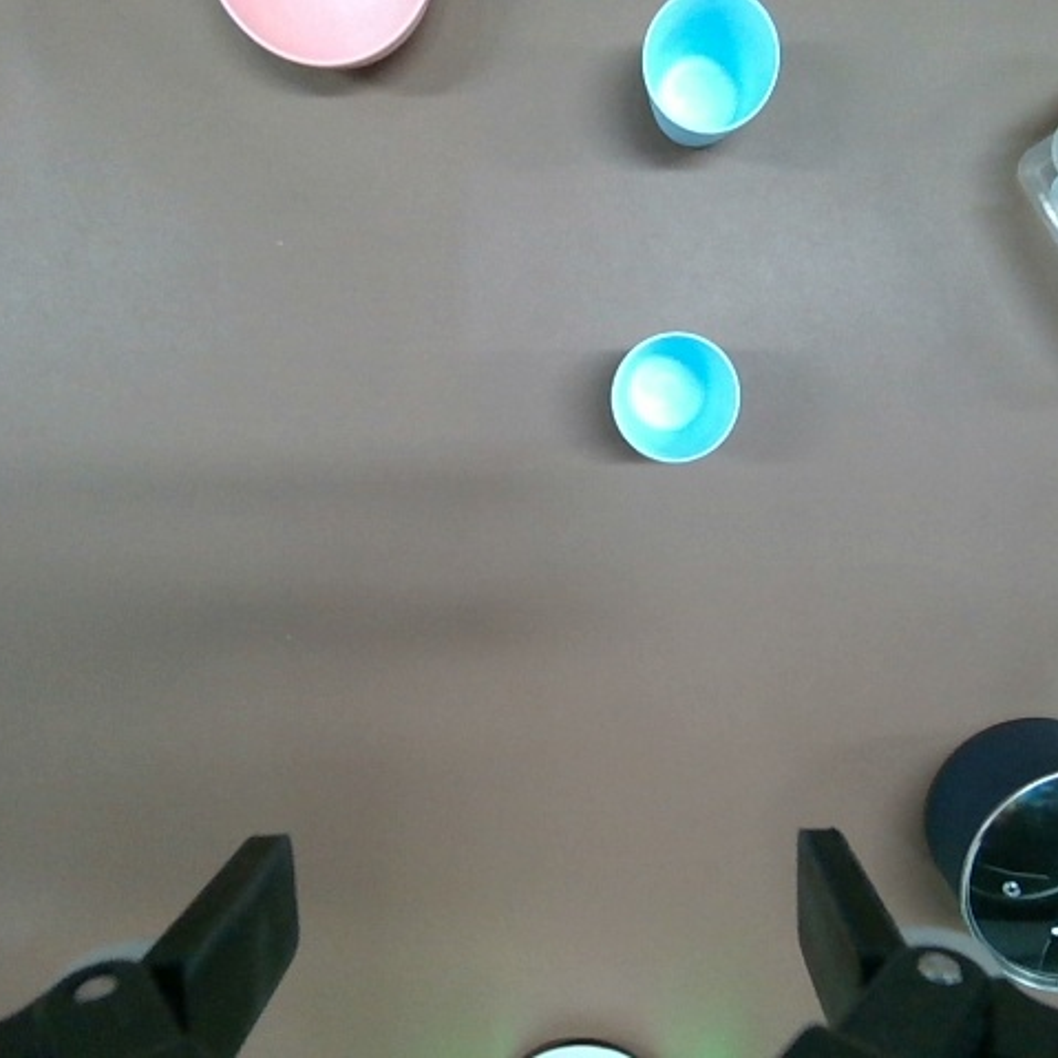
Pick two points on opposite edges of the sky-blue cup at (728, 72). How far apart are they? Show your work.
True span ≈ 7.9 cm
Edges: (643, 72), (776, 72)
Span in the image = 776 − 643 = 133 px
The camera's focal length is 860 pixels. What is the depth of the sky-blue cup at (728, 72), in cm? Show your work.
Depth = focal length × true span ÷ span in the image = 860 × 7.9 ÷ 133 = 51.1 cm
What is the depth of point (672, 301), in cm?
57.5
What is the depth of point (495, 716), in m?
0.64
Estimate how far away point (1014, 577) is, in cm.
61.3
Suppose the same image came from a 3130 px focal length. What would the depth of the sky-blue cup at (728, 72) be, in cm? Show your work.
Depth = focal length × true span ÷ span in the image = 3130 × 7.9 ÷ 133 = 185.9 cm
